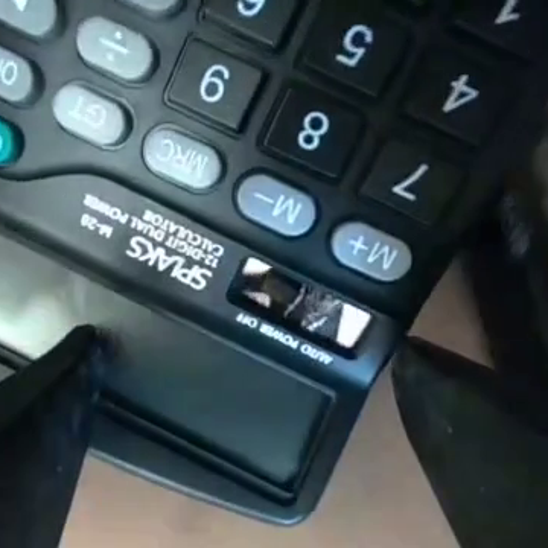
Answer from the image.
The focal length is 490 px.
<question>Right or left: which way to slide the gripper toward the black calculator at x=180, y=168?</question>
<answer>From what I can see, left.</answer>
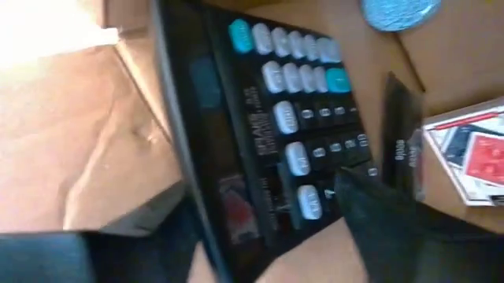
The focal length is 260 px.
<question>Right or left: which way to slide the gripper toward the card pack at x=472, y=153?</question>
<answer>From what I can see, right.</answer>
